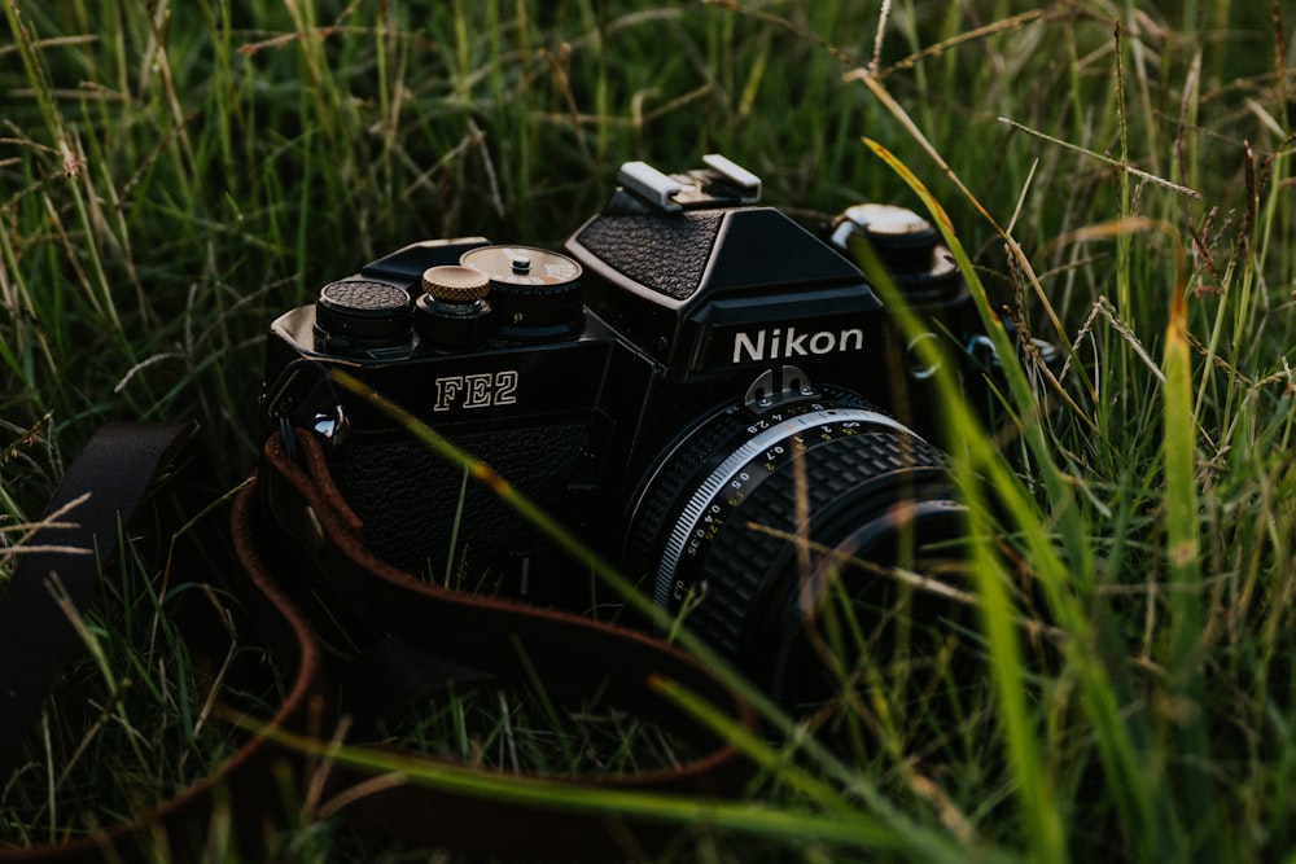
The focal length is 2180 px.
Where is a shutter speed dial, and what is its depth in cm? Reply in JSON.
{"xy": [530, 292], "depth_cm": 39.6}
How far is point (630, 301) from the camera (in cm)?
40.6
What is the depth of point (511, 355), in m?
0.396
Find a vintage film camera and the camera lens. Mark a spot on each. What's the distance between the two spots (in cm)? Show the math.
Vintage film camera: pixel (647, 404), depth ≈ 40.2 cm
Camera lens: pixel (791, 531), depth ≈ 37.3 cm
Offset in the image plane ≈ 3.3 cm
Depth offset = 40.2 − 37.3 = 2.9 cm
Total distance = √(offset in the image plane² + depth offset²) = √(3.3² + 2.9²) = 4.4 cm
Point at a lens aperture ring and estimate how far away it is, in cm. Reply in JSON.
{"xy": [770, 507], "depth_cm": 37.9}
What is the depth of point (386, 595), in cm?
36.6
